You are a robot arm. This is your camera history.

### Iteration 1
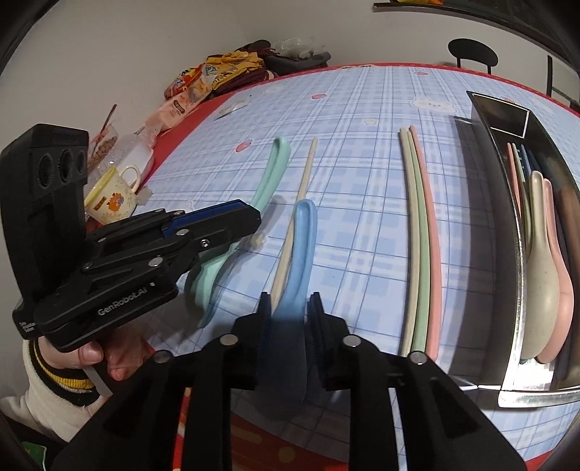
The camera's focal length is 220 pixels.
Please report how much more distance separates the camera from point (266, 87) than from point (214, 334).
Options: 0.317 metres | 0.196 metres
0.317 metres

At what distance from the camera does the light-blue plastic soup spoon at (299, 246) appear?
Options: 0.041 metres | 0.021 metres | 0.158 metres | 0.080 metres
0.158 metres

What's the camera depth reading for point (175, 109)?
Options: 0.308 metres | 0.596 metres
0.596 metres


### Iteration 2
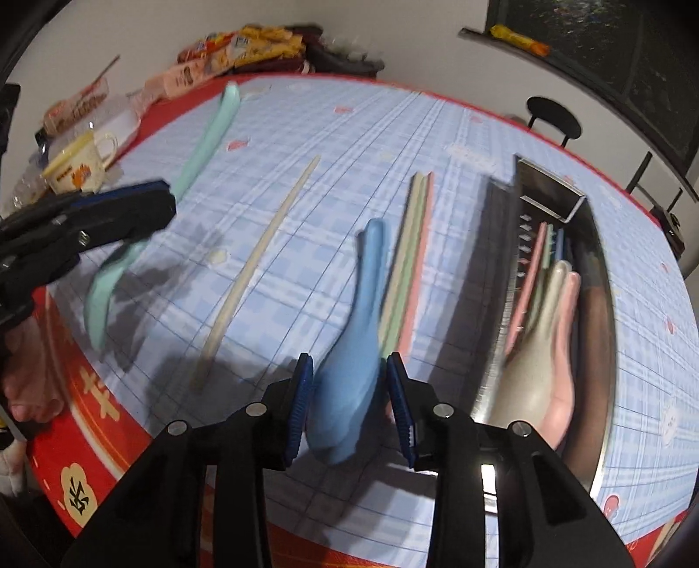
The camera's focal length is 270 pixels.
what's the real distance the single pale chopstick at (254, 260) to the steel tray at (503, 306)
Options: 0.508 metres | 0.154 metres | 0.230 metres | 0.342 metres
0.154 metres

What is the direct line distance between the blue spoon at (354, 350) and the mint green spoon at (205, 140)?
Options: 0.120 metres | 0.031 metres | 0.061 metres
0.120 metres

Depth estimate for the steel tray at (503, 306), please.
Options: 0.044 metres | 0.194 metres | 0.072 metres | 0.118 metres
0.118 metres

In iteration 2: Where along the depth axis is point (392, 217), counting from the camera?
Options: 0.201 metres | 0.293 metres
0.201 metres

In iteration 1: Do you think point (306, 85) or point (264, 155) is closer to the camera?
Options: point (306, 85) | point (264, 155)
point (264, 155)

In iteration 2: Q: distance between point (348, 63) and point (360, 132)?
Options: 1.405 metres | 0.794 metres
0.794 metres

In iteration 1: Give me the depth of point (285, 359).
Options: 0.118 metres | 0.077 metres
0.118 metres

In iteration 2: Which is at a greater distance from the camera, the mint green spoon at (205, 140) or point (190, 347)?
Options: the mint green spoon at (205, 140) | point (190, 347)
point (190, 347)

